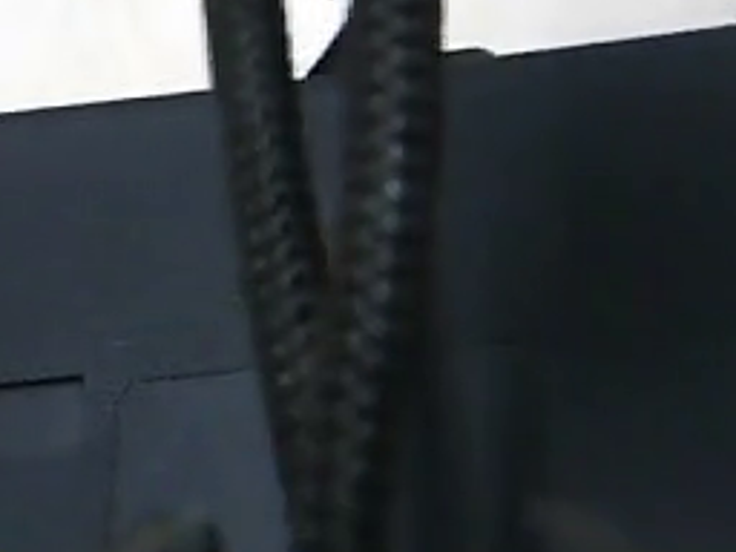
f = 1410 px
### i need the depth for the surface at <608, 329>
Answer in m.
About 0.204 meters.

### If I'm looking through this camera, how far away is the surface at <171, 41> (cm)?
Estimated at 35.1 centimeters.

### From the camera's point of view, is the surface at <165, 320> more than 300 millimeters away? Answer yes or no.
No.

